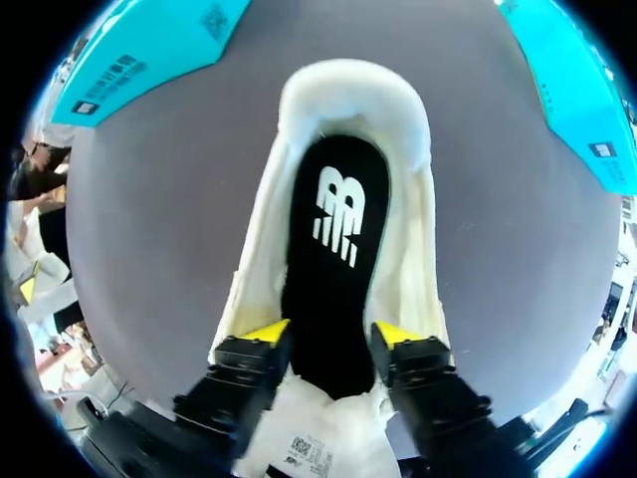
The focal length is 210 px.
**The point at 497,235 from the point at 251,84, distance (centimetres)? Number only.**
27.9

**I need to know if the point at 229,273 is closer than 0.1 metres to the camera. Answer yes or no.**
No.

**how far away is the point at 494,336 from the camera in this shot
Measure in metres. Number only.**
0.183

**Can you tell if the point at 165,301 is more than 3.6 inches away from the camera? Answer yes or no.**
Yes.

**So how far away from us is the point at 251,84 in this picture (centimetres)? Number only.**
14.2

